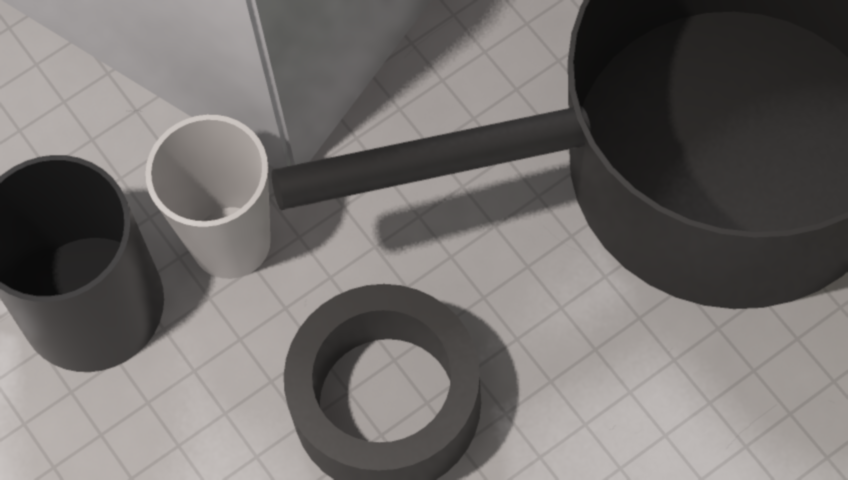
<question>Checking: how far is the cup at (211, 188) from the spot at pixel (689, 100)? Measure in millimeters. A rough figure will do. Return JSON.</question>
<answer>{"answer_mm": 288}</answer>
<question>Checking: how far is the spot at pixel (601, 161) from the spot at pixel (73, 289)? Measure in millimeters. A rough figure will do. Return JSON.</question>
<answer>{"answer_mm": 324}</answer>
<question>Checking: how far is the spot at pixel (262, 222) from the spot at pixel (713, 414)? Measure in millimeters. A rough figure will do. Return JSON.</question>
<answer>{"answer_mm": 275}</answer>
<question>Checking: how far is the spot at pixel (301, 59) from the spot at pixel (333, 332)? Measure in millimeters. A rough figure will do. Return JSON.</question>
<answer>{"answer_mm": 151}</answer>
<question>From this vantage point, how far off is the cup at (211, 188)? Measure in millimeters. A rough figure will do. Return JSON.</question>
<answer>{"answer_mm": 1214}</answer>
